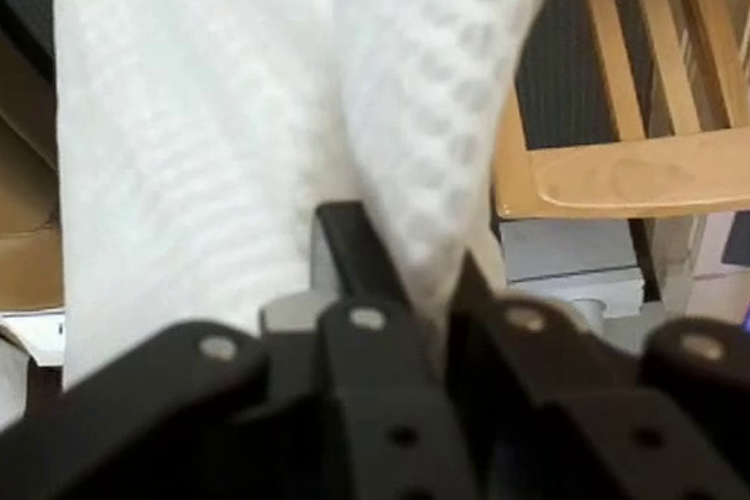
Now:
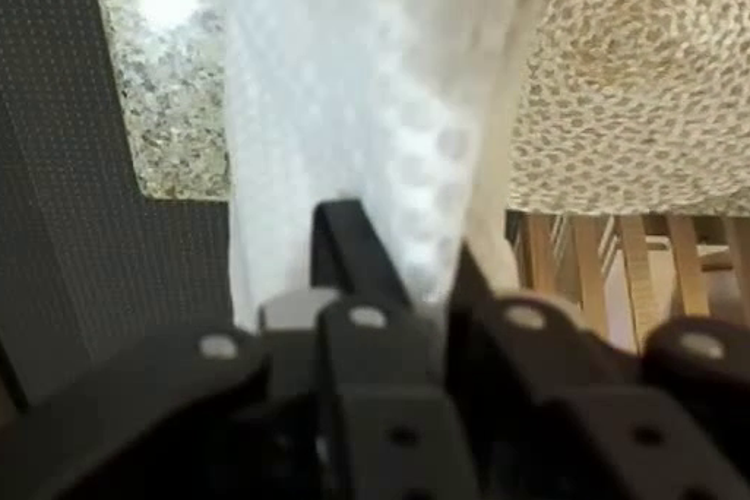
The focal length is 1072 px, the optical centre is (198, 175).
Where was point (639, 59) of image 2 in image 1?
out of view
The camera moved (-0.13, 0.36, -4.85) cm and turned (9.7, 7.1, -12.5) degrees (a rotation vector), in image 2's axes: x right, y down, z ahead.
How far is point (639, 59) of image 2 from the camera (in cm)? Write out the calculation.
Same point in image 1: out of view, so can't triangulate
Depth by eye: about 68.0 cm
